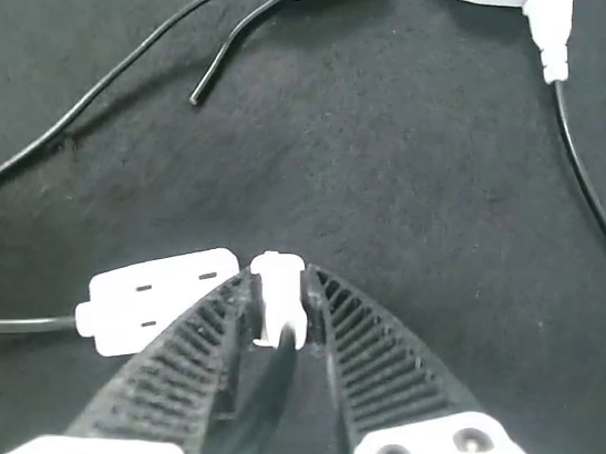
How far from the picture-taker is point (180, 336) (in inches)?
4.12

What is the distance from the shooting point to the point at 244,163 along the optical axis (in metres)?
0.199

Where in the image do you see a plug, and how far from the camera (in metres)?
[276, 303], 0.130 metres

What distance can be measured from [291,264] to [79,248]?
9.4 cm

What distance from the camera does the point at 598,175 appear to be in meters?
0.208

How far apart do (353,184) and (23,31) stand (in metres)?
0.145

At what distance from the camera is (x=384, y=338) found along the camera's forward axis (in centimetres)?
10.4

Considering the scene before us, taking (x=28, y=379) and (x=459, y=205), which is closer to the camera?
(x=28, y=379)

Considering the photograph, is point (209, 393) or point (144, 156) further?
point (144, 156)

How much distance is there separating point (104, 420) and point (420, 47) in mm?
188

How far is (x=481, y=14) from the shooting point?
0.715 ft

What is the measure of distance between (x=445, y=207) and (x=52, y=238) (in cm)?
15.1

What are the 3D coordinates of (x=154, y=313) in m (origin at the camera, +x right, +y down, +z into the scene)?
(-0.052, 0.031, 0.180)

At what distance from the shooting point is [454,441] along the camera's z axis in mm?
79

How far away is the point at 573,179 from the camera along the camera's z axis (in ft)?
0.679

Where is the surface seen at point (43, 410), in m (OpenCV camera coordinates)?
(-0.089, 0.063, 0.178)

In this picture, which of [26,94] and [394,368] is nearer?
[394,368]

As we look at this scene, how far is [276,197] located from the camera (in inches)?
7.77
